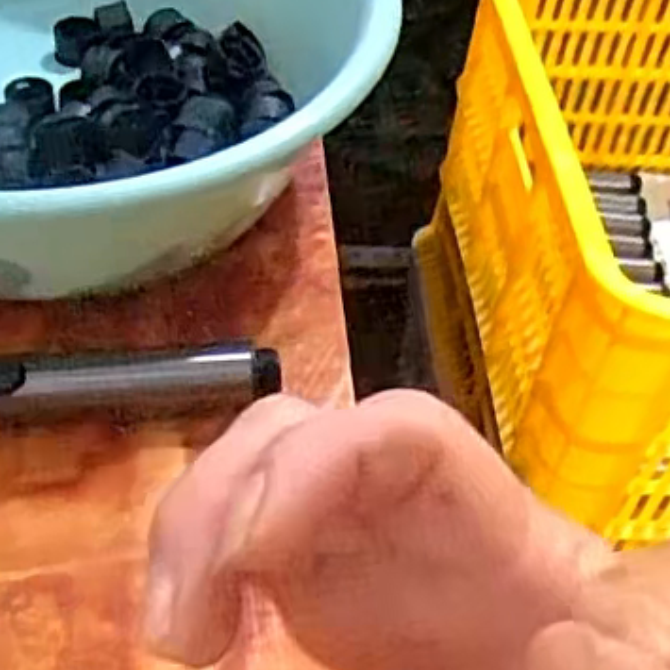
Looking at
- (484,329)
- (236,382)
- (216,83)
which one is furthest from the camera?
(484,329)

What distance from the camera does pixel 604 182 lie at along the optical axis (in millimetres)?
969

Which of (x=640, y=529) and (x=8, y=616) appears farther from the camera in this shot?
(x=640, y=529)

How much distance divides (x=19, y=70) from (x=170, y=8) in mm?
88

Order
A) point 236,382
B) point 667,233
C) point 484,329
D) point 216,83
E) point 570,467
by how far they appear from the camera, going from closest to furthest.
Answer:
point 236,382, point 216,83, point 570,467, point 484,329, point 667,233

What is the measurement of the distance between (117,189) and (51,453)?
105mm

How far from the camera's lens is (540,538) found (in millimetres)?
192

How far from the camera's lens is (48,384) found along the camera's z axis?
387 millimetres

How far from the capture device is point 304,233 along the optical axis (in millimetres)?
485

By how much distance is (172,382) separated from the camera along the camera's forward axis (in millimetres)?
398

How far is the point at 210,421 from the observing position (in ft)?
1.31

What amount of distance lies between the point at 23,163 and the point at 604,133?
2.116 ft

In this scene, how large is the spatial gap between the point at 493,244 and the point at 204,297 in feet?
1.27

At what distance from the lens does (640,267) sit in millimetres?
906

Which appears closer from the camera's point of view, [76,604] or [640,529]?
[76,604]

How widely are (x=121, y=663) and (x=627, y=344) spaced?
0.35 m

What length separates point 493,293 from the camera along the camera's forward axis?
2.628ft

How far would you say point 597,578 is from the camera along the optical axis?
0.20 m

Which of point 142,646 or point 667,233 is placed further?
point 667,233

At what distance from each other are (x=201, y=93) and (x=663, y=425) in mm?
331

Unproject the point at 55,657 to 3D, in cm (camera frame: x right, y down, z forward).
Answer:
(-9.0, 10.4, 33.6)

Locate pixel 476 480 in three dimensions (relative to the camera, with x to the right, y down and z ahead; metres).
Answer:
(0.024, 0.025, 0.188)

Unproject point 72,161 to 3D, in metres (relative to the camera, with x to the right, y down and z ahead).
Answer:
(-0.115, -0.076, 0.452)
